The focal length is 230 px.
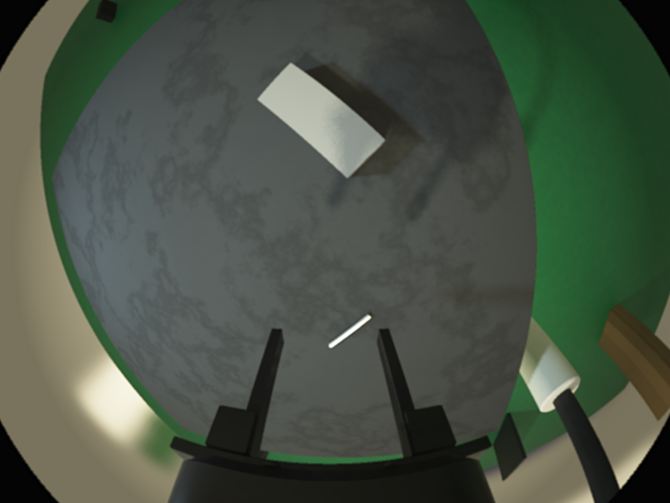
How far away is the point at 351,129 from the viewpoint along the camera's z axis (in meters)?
0.140

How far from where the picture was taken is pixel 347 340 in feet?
0.736

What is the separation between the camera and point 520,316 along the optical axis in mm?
191

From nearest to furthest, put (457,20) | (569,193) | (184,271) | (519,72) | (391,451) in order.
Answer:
(457,20) → (184,271) → (391,451) → (519,72) → (569,193)

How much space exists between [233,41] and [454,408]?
19.90 inches

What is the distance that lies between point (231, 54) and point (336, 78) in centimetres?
10.7

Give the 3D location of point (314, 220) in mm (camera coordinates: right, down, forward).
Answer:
(-17, -25, 188)

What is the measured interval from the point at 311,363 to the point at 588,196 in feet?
5.718

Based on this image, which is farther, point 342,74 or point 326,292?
point 326,292

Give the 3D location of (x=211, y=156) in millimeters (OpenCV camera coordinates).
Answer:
(-113, -85, 180)

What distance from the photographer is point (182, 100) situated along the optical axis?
16.3cm

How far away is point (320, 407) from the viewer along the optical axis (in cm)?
27.4

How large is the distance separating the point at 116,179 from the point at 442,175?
37.9 centimetres

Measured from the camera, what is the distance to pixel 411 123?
15.2 cm

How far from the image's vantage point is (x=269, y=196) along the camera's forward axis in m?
0.186

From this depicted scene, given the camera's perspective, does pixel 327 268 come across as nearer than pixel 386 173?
No

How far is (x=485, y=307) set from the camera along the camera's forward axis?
193 mm
